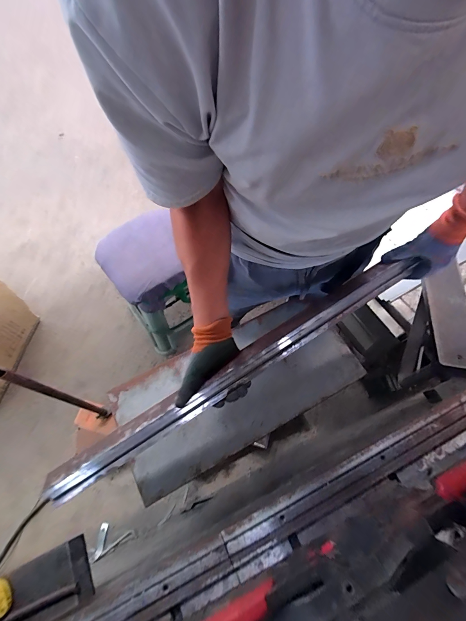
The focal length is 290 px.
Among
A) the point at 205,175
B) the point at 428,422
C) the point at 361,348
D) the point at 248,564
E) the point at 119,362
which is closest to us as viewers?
the point at 205,175

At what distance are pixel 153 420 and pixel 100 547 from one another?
3.259 feet

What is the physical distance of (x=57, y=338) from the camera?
150.3 cm

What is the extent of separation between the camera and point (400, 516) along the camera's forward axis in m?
0.22

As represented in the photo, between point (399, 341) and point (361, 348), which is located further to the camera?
point (361, 348)

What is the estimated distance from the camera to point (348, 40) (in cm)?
15.0

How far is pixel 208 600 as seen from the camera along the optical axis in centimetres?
43.5

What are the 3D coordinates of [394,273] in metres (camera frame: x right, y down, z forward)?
(0.323, -0.075, 0.583)

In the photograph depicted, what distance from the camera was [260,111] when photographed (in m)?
0.19

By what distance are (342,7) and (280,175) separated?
0.12 metres

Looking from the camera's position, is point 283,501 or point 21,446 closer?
point 283,501

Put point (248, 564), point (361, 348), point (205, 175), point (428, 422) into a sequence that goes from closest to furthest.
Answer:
point (205, 175)
point (248, 564)
point (428, 422)
point (361, 348)

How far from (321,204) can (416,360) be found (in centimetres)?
74.5

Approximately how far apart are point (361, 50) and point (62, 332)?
1.68 meters

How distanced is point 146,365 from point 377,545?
1.31 meters

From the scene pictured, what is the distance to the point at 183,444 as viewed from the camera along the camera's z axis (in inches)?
24.20

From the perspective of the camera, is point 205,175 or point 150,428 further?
point 150,428

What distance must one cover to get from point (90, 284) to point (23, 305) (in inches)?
13.03

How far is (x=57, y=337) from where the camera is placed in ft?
4.93

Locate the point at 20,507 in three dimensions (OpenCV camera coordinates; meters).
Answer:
(-0.858, 0.796, 1.174)

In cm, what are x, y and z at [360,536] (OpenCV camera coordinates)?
(9.7, 17.3, 22.2)

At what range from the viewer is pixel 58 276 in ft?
5.53

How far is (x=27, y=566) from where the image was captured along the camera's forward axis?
1.761 ft
